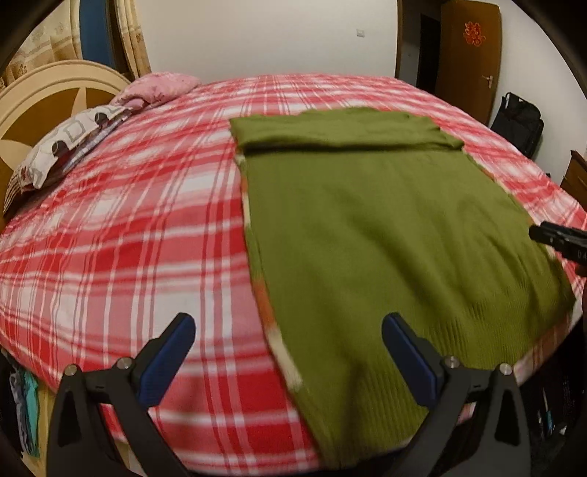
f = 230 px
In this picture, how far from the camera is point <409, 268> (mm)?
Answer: approximately 159 mm
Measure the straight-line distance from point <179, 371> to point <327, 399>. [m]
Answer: approximately 0.104 m
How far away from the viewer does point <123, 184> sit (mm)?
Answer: approximately 280 mm
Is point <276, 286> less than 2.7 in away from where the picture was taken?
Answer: no
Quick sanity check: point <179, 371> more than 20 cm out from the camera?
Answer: no
